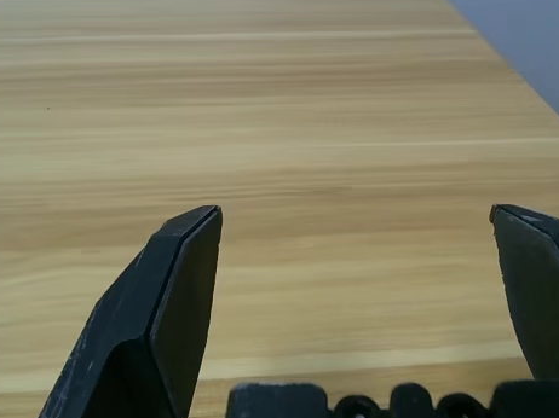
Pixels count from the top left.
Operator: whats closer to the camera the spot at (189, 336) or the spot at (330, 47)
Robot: the spot at (189, 336)
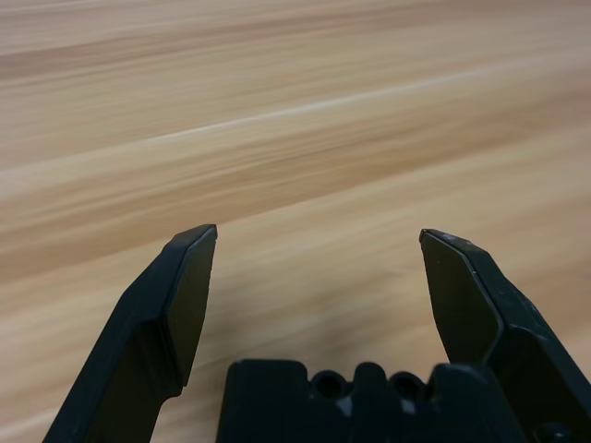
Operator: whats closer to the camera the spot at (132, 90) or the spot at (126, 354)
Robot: the spot at (126, 354)
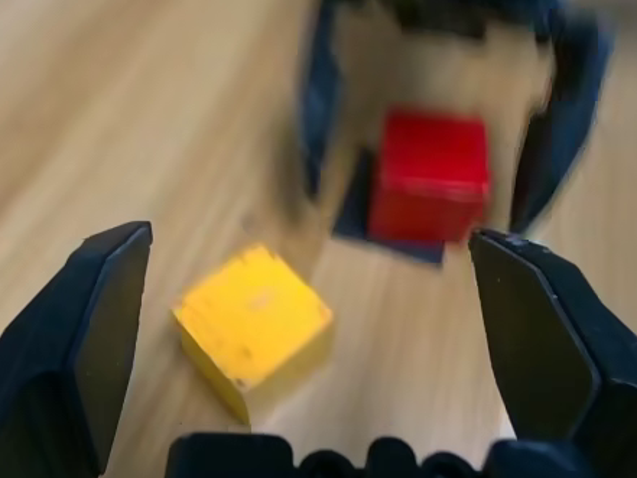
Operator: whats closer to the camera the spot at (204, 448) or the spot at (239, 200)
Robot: the spot at (204, 448)
